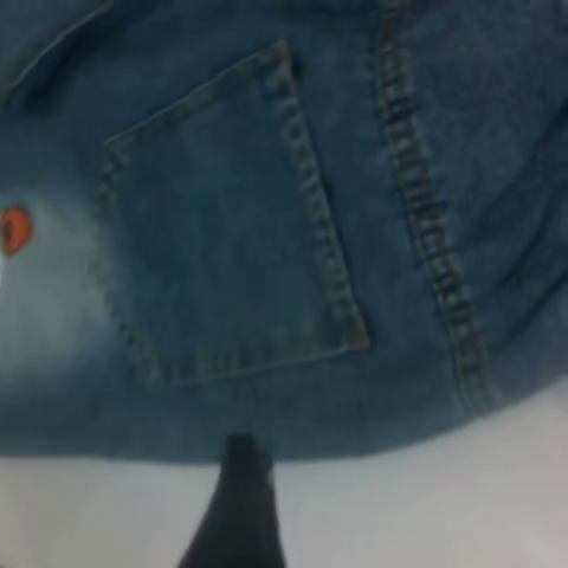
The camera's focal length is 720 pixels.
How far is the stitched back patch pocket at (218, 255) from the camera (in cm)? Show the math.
Actual size ≈ 12.2 cm
Endpoints: (176, 103), (251, 371)
Size in the image = sqrt((251 - 176)^2 + (371 - 103)^2) = 278 px
Depth = focal length * actual size / size in the image = 720 * 12.2 / 278 = 31.6 cm
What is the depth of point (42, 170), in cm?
37.4
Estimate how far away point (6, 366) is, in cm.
40.8
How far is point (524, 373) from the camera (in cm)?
23.8
